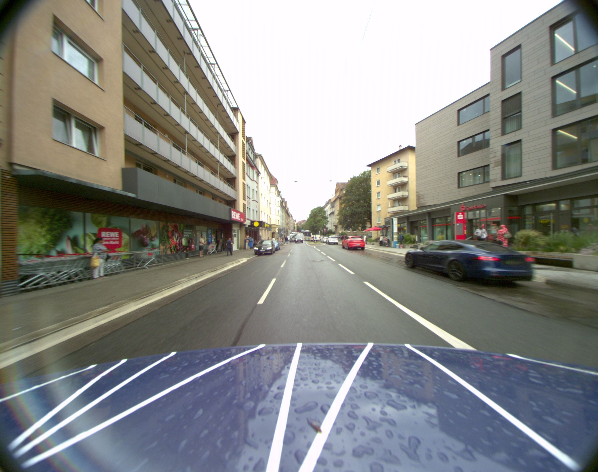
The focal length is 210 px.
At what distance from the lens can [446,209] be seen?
22512 mm

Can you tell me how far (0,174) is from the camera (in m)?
5.33

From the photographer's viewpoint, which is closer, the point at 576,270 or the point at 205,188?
the point at 576,270

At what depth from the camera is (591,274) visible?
8310mm

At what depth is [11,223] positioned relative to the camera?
218 inches

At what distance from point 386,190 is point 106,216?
4500 cm

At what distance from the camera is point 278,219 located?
6833 centimetres

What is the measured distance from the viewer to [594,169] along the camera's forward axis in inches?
436

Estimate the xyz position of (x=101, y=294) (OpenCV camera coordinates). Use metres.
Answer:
(-5.86, 1.67, 6.20)

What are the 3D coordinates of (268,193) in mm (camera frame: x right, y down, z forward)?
(-7260, -10303, 47838)

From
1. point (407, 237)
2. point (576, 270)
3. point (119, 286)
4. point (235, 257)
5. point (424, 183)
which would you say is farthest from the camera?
point (424, 183)

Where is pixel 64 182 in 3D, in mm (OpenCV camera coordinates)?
(-6827, -1609, 6090)

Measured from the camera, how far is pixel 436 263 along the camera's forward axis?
8.27 meters

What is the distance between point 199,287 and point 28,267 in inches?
185

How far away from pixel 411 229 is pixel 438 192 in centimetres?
623

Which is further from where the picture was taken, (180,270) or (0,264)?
(180,270)

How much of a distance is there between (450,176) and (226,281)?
27231mm

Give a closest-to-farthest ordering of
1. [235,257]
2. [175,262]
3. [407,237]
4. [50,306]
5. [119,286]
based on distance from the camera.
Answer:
[50,306] < [119,286] < [175,262] < [235,257] < [407,237]

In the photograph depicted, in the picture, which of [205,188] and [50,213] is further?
[205,188]

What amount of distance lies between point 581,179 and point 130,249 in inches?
924

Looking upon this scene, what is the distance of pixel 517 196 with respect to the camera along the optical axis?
15.0 meters

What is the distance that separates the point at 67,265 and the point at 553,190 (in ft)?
80.1

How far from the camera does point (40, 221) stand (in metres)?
7.01
